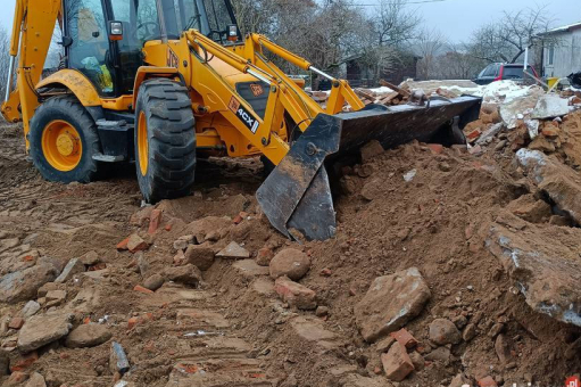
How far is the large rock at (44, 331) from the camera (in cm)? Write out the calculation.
Edges: (16, 341), (72, 317)
Physical size ≈ 35.6 cm
Size in the image = √((72 - 16)² + (341 - 317)²) = 61 px
Focal length ≈ 580 px
Depth = focal length × physical size / size in the image = 580 × 35.6 / 61 = 338.5 cm
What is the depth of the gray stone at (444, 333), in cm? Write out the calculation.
Edges: (428, 332), (460, 332)
Physical size ≈ 16.5 cm
Size in the image = 460 - 428 = 32 px
Depth = focal length × physical size / size in the image = 580 × 16.5 / 32 = 299.1 cm
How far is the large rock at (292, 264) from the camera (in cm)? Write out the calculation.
Edges: (269, 264), (310, 264)
Physical size ≈ 28.3 cm
Size in the image = 310 - 269 = 41 px
Depth = focal length × physical size / size in the image = 580 × 28.3 / 41 = 400.3 cm
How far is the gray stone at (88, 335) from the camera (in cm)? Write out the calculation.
Edges: (65, 341), (112, 334)
Physical size ≈ 27.6 cm
Size in the image = √((112 - 65)² + (341 - 334)²) = 48 px
Depth = focal length × physical size / size in the image = 580 × 27.6 / 48 = 333.5 cm
